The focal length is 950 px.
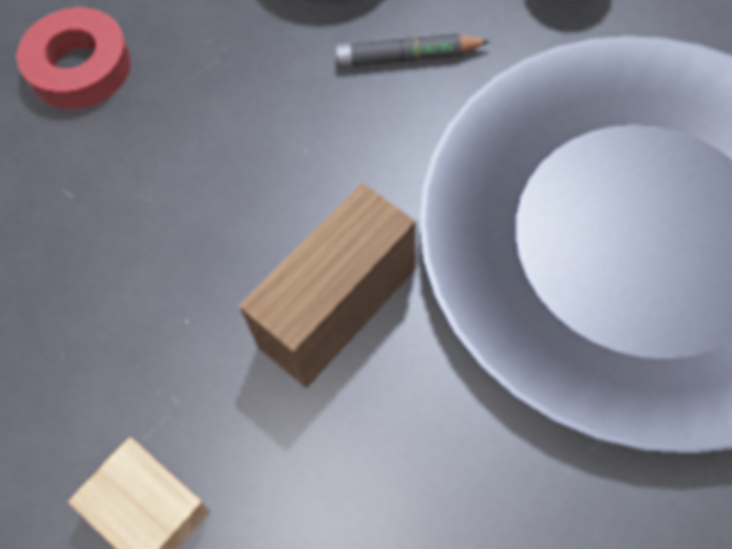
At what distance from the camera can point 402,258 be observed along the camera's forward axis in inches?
19.63

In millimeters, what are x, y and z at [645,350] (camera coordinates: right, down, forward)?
(148, 40, 496)

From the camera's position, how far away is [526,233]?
0.530 m

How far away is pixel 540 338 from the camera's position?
19.54 inches

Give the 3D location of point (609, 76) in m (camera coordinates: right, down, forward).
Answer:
(0.148, -0.120, 0.561)

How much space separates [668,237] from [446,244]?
127 mm

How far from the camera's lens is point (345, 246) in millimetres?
475

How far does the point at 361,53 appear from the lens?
58.0cm

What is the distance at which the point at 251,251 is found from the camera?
54.0 centimetres

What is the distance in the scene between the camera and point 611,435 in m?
0.461

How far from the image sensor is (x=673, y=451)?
0.456 meters
